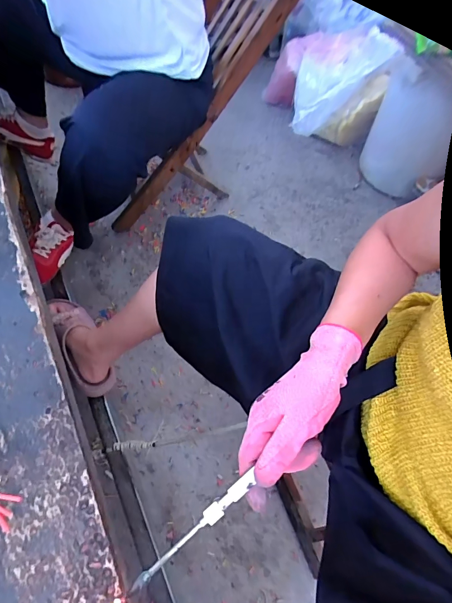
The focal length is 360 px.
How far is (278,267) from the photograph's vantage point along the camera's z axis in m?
0.501

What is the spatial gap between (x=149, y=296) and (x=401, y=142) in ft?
3.306

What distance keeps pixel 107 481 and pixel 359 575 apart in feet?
1.945

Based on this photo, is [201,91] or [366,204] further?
[366,204]

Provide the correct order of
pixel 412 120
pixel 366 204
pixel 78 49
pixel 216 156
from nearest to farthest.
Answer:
1. pixel 78 49
2. pixel 412 120
3. pixel 366 204
4. pixel 216 156

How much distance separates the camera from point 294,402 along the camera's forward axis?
0.296m

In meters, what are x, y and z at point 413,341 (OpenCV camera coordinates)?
(0.204, 0.043, 0.388)

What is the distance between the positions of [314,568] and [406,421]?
1.875 feet

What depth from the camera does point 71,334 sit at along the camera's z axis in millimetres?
731

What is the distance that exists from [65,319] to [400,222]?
0.662m

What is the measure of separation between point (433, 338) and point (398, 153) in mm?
1087

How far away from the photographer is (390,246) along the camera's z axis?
1.285 feet

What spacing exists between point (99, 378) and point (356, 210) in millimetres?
1026

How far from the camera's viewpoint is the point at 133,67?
752mm

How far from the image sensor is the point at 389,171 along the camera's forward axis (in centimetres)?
124.9

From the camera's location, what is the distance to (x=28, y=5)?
853 millimetres

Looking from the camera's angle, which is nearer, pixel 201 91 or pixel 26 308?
pixel 26 308

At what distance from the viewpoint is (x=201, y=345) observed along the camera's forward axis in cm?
63.2

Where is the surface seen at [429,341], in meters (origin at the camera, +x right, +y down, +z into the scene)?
(0.178, 0.035, 0.311)

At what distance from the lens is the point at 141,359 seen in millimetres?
974

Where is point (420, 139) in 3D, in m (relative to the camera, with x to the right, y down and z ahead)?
(0.611, -0.509, 1.121)

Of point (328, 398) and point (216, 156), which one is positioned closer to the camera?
point (328, 398)

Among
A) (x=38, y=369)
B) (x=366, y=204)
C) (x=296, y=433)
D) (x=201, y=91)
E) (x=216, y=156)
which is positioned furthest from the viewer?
(x=216, y=156)
